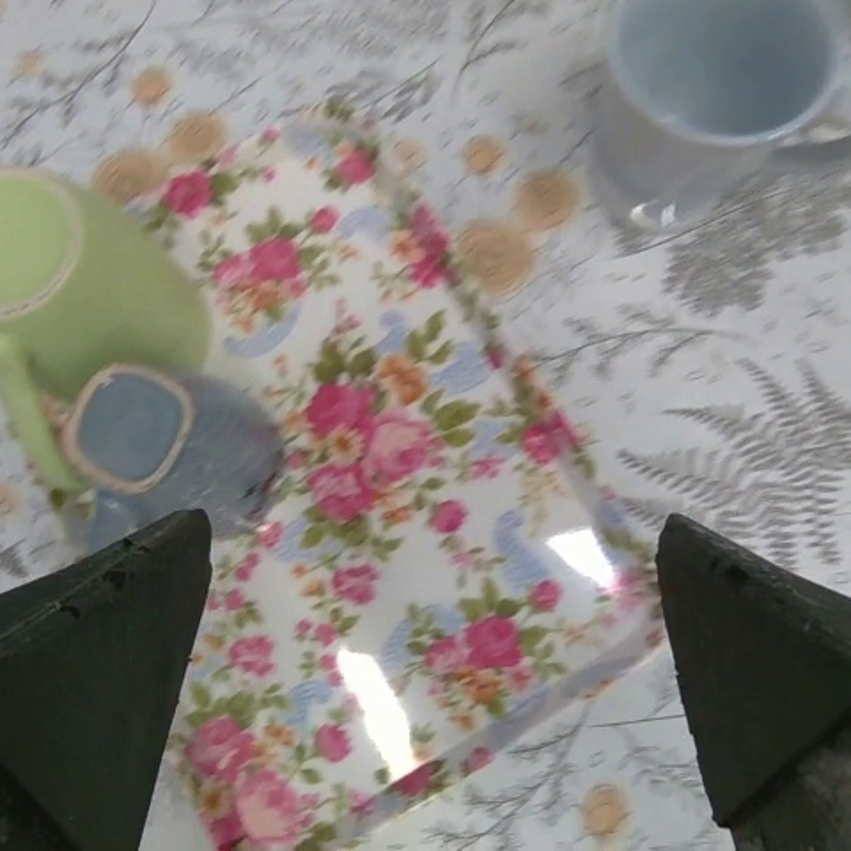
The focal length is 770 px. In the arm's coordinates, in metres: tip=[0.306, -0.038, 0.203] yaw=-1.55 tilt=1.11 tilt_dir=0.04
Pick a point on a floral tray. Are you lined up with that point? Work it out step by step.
Floral tray: at (428, 607)
Going straight down, the gripper lands at: (447, 576)
Gap right in the picture ≈ -0.008 m
Gap up in the picture ≈ -0.014 m
Picture right, in the arm's axes = (cos(yaw), sin(yaw)) = (cos(-1.55), sin(-1.55)) = (0.021, -1.000)
Picture up, in the arm's axes = (-sin(yaw), cos(yaw)) = (1.000, 0.021)
Move = gap right · picture right + gap up · picture up = -0.008 · (0.021, -1.000) + (-0.014) · (1.000, 0.021) = (-0.014, 0.008) m
New position = tip + move = (0.306, -0.038) + (-0.014, 0.008) = (0.292, -0.030) m
Length of the move = √((-0.014)² + 0.008²) = 0.016 m
Lined up (within 0.02 m)? 0.016 < 0.02, so yes
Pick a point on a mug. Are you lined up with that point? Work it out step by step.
Mug: at (68, 296)
Going straight down, the gripper lands at: (447, 576)
Gap right in the picture ≈ -0.127 m
Gap up in the picture ≈ 0.088 m
Picture right, in the arm's axes = (cos(yaw), sin(yaw)) = (cos(-1.55), sin(-1.55)) = (0.021, -1.000)
Picture up, in the arm's axes = (-sin(yaw), cos(yaw)) = (1.000, 0.021)
Move = gap right · picture right + gap up · picture up = -0.127 · (0.021, -1.000) + 0.088 · (1.000, 0.021) = (0.085, 0.129) m
New position = tip + move = (0.306, -0.038) + (0.085, 0.129) = (0.391, 0.091) m
Length of the move = √(0.085² + 0.129²) = 0.154 m
Lined up (within 0.02 m)? 0.154 ≥ 0.02, so no
